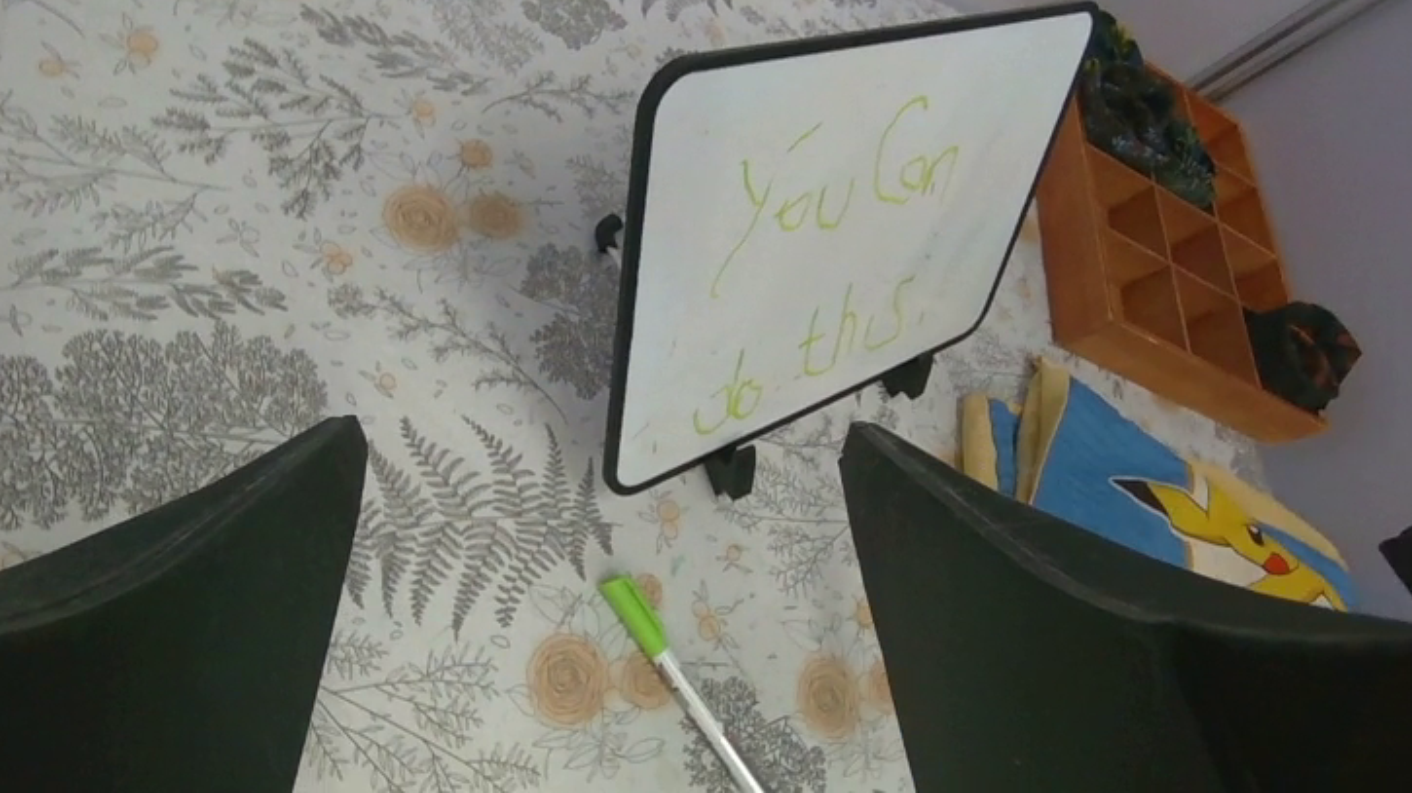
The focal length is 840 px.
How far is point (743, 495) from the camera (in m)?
0.44
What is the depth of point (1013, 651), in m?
0.09
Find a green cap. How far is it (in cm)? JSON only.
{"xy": [624, 597], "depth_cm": 39.5}
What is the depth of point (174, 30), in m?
0.41
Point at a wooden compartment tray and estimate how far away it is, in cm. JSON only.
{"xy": [1163, 265], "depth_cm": 67.2}
